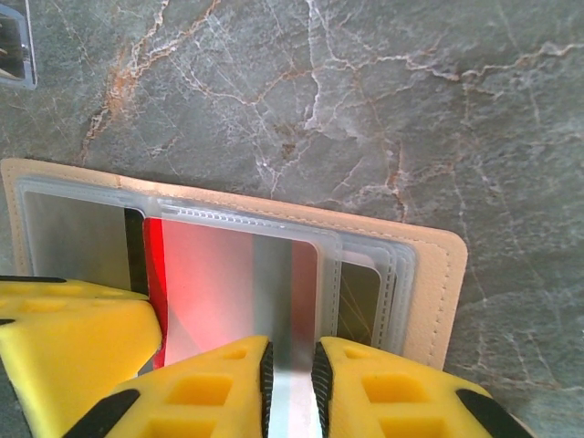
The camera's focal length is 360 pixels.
From the camera's point of view, which is nearer: the spot at pixel 107,343 or the spot at pixel 467,120? Reply in plain English.
Of the spot at pixel 107,343 and the spot at pixel 467,120, the shallower in depth is the spot at pixel 467,120.

Distance to the spot at pixel 45,213 exceeds distance to the spot at pixel 333,240 by how much? Reply in plain English.
Relative to the spot at pixel 333,240, the spot at pixel 45,213 is further back by 4.6 centimetres.

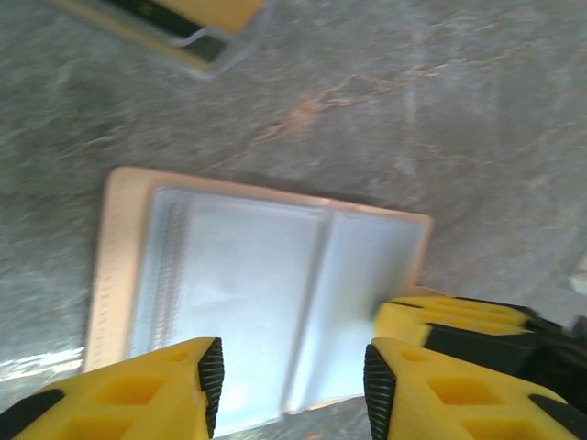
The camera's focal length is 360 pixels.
From the camera's point of view, which is nearer: the spot at pixel 378,136 or the spot at pixel 239,127? Reply in plain English.
Of the spot at pixel 378,136 and the spot at pixel 239,127, the shallower in depth is the spot at pixel 239,127.

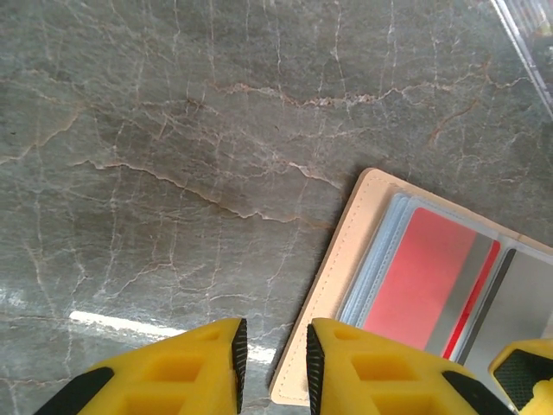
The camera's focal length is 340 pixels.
From the camera's point of view, which is nearer: the spot at pixel 109,226 or the spot at pixel 378,352? Reply in plain English.
Of the spot at pixel 109,226 and the spot at pixel 378,352, the shallower in depth is the spot at pixel 378,352.

